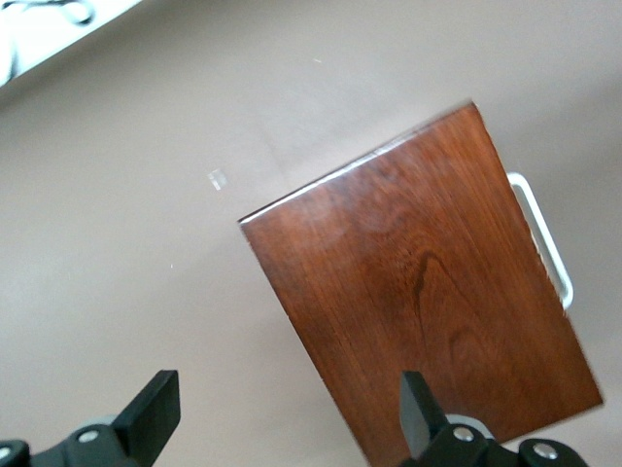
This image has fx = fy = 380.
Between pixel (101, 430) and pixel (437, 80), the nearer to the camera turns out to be pixel (101, 430).
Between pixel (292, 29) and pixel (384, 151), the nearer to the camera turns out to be pixel (384, 151).
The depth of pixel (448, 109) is 539 millimetres.
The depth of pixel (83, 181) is 596 millimetres.
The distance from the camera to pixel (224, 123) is 566 millimetres.
